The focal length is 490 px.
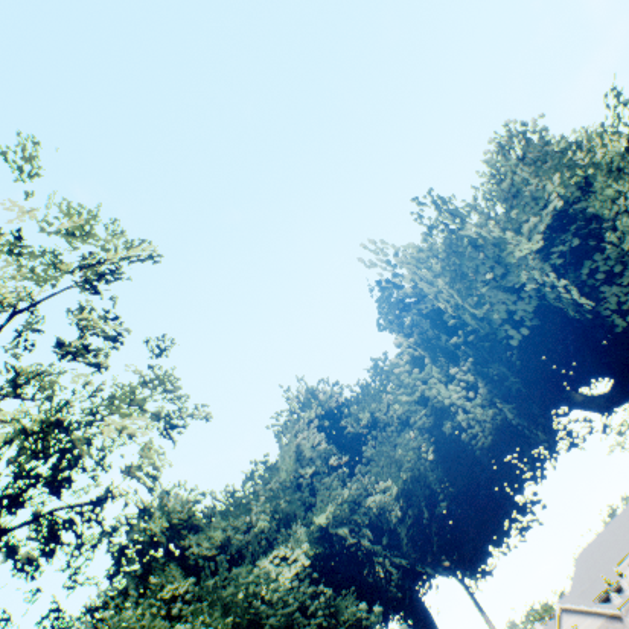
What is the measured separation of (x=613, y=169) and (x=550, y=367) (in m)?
9.60

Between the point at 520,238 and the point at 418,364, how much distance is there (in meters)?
11.0

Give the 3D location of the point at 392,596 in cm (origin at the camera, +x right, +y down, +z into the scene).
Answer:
(567, 1972, 3381)

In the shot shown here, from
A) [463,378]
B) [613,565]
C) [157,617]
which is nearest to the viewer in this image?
[463,378]

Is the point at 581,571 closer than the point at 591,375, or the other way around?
the point at 591,375

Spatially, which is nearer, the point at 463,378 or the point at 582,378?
the point at 463,378

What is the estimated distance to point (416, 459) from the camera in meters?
31.8

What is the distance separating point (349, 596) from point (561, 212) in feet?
78.6

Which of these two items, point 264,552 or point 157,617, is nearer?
point 157,617

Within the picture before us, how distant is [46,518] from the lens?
1509 cm

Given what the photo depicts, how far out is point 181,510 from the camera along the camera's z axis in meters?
33.4

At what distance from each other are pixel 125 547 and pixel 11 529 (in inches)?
127

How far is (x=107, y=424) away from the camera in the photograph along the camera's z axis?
12965 millimetres

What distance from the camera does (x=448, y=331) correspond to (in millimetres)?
24097

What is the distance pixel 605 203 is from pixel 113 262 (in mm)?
18395

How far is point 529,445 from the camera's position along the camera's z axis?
71.0ft

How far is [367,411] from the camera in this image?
138ft

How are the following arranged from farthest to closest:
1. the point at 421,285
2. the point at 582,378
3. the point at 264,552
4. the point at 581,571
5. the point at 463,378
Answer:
1. the point at 581,571
2. the point at 264,552
3. the point at 582,378
4. the point at 463,378
5. the point at 421,285

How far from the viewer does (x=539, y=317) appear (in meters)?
18.5

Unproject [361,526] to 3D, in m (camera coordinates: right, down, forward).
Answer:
(3.29, 13.74, 31.54)

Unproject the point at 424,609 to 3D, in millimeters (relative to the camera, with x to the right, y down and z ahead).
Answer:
(9138, 23940, 38855)

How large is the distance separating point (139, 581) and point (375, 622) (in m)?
18.2

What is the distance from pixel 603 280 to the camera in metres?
16.9
